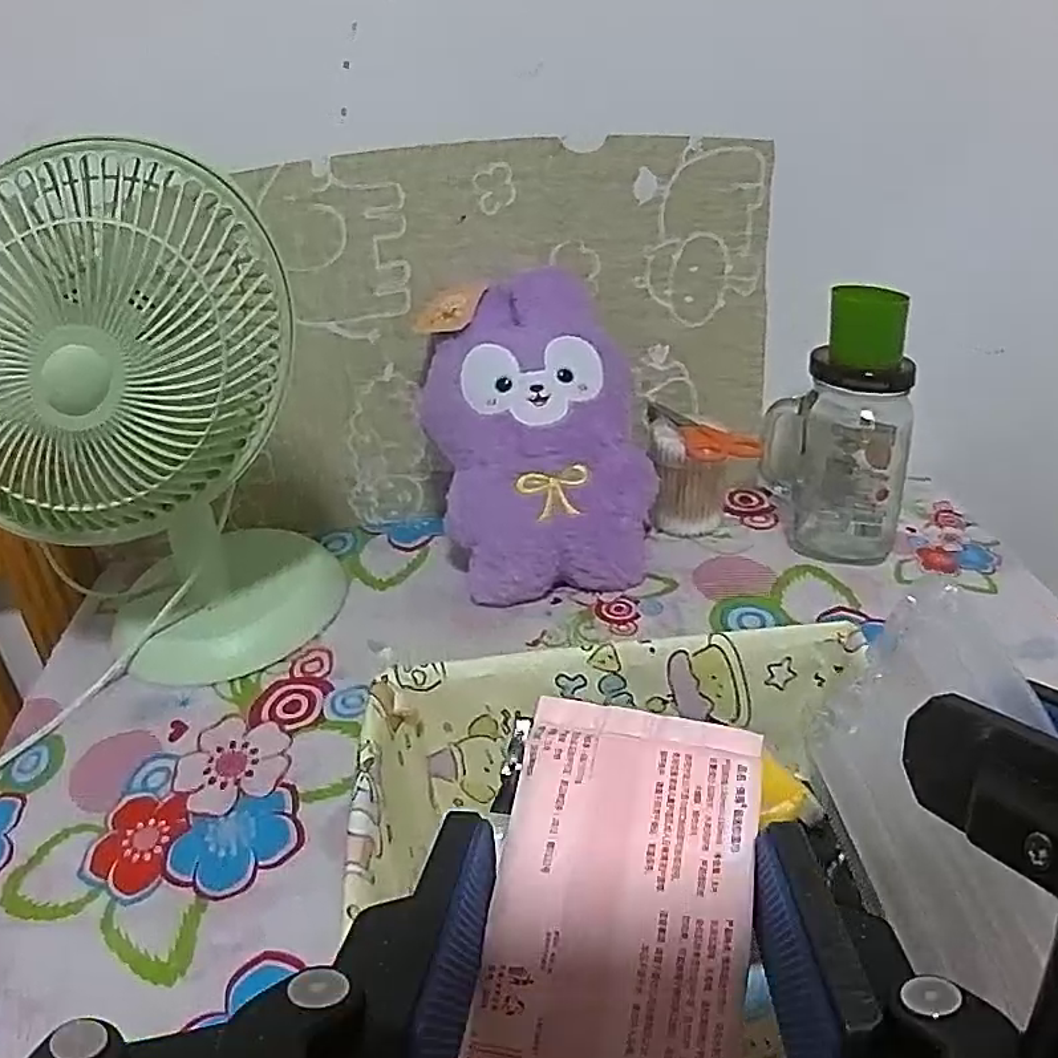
Q: quick one: does the green desk fan at (90, 363) move right or left to get to the flat pink packet at (621, 973)? Format: JSON
A: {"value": "right"}
Q: In the picture, would the green cup at (871, 328) be moved right or left to get to the cream fabric basket at (396, 761)? Format: JSON
A: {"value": "left"}
Q: Moving the green desk fan at (90, 363) toward the cotton-swab cup at (688, 482): is that a move to the left or to the right in this view? Format: JSON
A: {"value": "right"}
Q: which way does the green desk fan at (90, 363) need to move to get to the purple plush toy at (542, 442)? left or right? Format: JSON
A: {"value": "right"}
Q: Toward the cream fabric basket at (396, 761), does the purple plush toy at (542, 442) need to move up or down in the image? Format: JSON
A: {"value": "down"}
Q: Is the purple plush toy at (542, 442) wider than what fits between fingers that open to 20 centimetres? Format: JSON
A: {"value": false}
